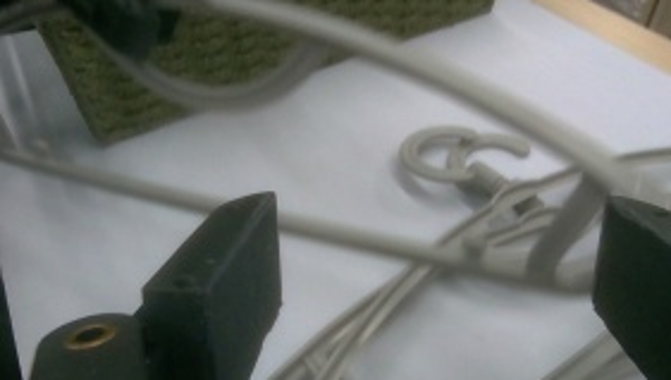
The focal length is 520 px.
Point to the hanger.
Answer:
(411,53)

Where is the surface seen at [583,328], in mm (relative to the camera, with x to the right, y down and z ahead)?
(130, 73, 259)

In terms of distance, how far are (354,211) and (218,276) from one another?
25.3cm

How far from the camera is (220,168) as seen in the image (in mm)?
360

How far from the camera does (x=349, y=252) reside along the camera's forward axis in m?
0.304

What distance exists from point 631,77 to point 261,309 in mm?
437

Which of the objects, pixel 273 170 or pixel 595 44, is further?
pixel 595 44

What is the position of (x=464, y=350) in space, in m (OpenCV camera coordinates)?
(0.065, 0.081, 0.256)

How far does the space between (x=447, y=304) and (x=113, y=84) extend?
25.7 centimetres

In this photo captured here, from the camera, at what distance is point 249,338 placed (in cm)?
8.7

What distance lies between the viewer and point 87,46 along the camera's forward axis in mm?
337

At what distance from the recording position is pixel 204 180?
35.2cm

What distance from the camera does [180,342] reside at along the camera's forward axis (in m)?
0.072

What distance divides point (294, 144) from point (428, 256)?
14.1 centimetres

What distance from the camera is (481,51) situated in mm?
455

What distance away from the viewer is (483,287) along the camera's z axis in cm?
28.1

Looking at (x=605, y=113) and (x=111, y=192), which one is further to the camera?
(x=605, y=113)

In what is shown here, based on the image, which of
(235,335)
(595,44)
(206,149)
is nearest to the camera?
(235,335)
